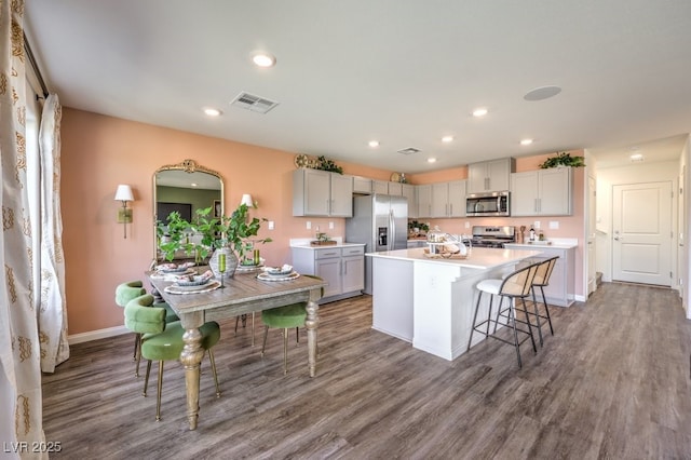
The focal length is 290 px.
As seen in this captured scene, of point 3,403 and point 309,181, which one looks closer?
point 3,403

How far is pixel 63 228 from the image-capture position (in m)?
2.92

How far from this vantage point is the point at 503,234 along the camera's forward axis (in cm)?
509

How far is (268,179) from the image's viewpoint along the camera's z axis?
174 inches

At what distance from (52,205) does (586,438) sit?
4.29 meters

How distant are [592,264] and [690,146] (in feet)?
7.10

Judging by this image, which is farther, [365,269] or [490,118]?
[365,269]

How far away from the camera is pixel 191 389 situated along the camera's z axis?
174 centimetres

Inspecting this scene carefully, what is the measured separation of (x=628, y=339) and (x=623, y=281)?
12.6ft

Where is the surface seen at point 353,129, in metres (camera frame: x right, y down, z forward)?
(0.10, -1.25, 3.54)

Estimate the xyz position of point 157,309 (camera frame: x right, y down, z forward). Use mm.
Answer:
(-1134, 478, 1716)

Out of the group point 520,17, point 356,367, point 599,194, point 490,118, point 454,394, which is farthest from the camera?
point 599,194

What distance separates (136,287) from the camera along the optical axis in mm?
2389

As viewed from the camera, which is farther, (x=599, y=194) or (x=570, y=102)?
(x=599, y=194)

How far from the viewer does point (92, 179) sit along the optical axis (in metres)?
3.08

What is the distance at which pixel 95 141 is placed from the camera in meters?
3.08

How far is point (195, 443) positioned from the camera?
164cm

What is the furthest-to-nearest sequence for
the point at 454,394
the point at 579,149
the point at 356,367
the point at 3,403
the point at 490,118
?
the point at 579,149, the point at 490,118, the point at 356,367, the point at 454,394, the point at 3,403

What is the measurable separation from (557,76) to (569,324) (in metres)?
2.92

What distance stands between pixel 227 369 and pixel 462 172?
5336 millimetres

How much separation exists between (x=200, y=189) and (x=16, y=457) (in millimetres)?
3099

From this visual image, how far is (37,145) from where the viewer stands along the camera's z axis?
245cm

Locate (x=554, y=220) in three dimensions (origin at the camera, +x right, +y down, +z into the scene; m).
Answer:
(3.50, -0.15, 4.78)
